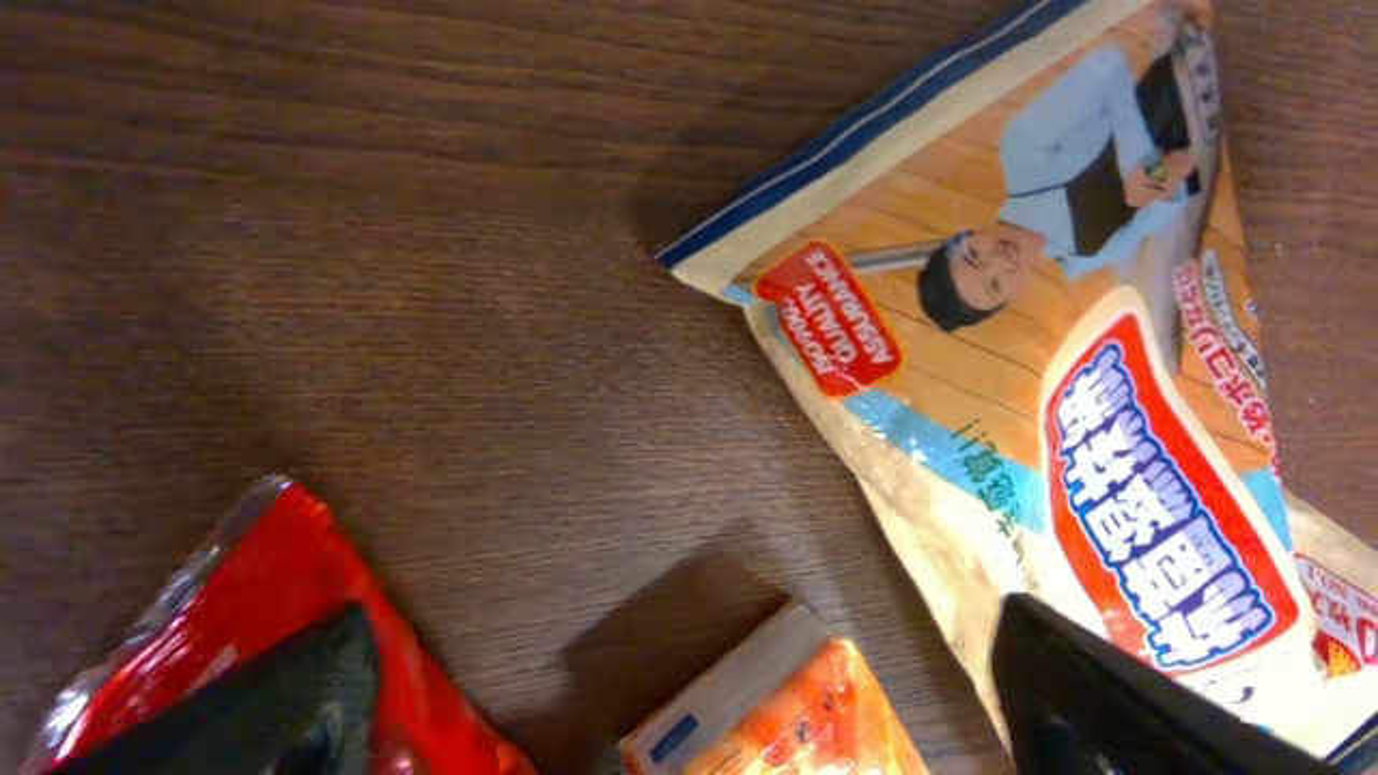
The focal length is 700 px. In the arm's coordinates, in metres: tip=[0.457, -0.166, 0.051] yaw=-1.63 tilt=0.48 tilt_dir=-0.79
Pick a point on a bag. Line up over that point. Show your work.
Bag: pixel (978, 261)
Going straight down, the gripper lands at: (596, 519)
Error right in the picture ≈ 0.067 m
Error up in the picture ≈ 0.054 m
Picture right, in the arm's axes = (cos(yaw), sin(yaw)) = (cos(-1.63), sin(-1.63)) = (-0.059, -0.998)
Picture up, in the arm's axes = (-sin(yaw), cos(yaw)) = (0.998, -0.059)
Move = error right × picture right + error up × picture up = 0.067 × (-0.059, -0.998) + 0.054 × (0.998, -0.059) = (0.050, -0.070) m
Goal = tip + move = (0.457, -0.166) + (0.050, -0.070) = (0.507, -0.236) m
Distance to move = √(0.050² + (-0.070)²) = 0.086 m
Lined up already (within 0.02 m)? 0.086 ≥ 0.02, so no
